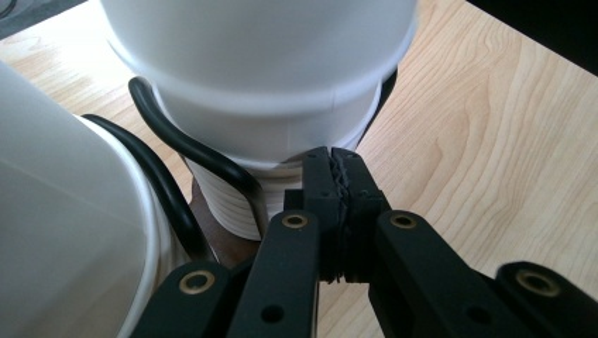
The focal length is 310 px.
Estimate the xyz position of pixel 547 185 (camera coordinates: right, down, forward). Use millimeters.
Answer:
(210, 14, 257)

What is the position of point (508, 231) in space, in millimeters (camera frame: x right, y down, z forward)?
(162, 48, 235)

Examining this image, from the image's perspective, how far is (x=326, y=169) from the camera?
8.9 centimetres

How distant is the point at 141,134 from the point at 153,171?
6.94 inches

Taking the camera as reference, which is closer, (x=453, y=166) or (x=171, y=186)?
(x=171, y=186)

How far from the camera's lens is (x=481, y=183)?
0.252 m

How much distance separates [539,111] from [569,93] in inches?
1.94

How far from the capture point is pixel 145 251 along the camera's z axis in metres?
0.077

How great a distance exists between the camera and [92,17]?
0.294 metres

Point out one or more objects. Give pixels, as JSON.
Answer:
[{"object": "ribbed cup rims", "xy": [233, 204]}]

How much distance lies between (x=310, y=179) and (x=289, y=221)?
1.5cm

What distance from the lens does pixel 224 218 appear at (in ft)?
0.595

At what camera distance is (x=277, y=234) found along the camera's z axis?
70 mm

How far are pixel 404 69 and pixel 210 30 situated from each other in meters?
0.270

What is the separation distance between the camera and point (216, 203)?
0.159m

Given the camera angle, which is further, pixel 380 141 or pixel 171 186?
pixel 380 141

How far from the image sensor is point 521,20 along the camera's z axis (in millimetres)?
383

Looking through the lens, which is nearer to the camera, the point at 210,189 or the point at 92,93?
the point at 210,189
